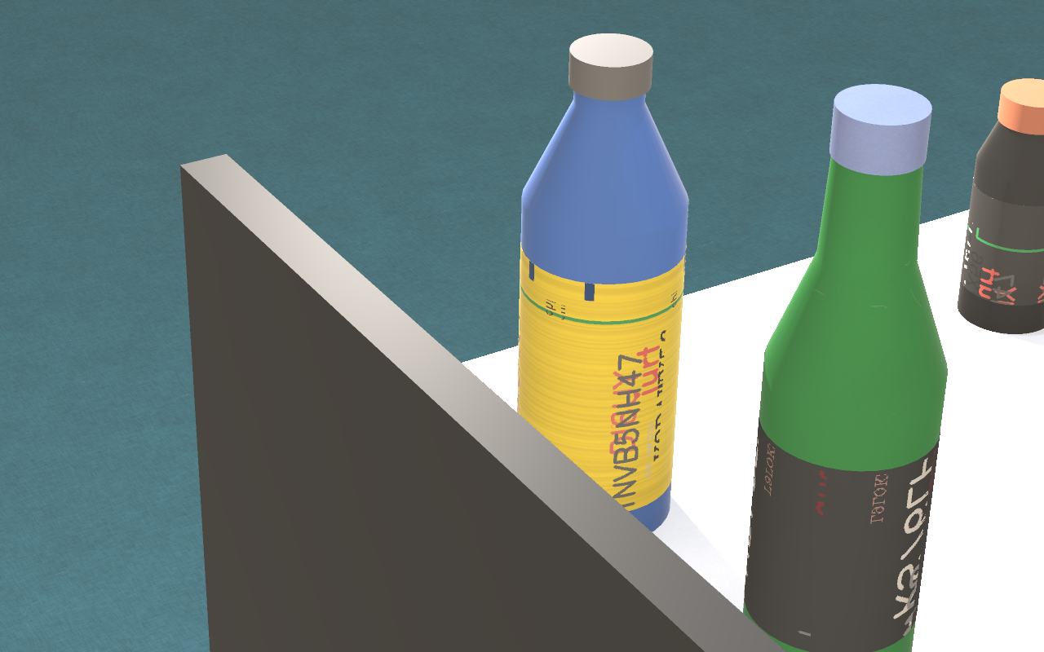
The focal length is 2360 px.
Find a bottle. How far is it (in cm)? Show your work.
Pixel: (851, 402)
Edge pixels: (763, 361), (946, 377)
Apparent size = sqrt((946 - 763)^2 + (377 - 361)^2) = 184 px
Actual size: about 5.9 cm
Depth = focal length * actual size / apparent size = 2360 * 5.9 / 184 = 75.7 cm
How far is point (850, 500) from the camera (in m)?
0.764
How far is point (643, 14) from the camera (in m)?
3.653
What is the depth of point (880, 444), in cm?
75.4
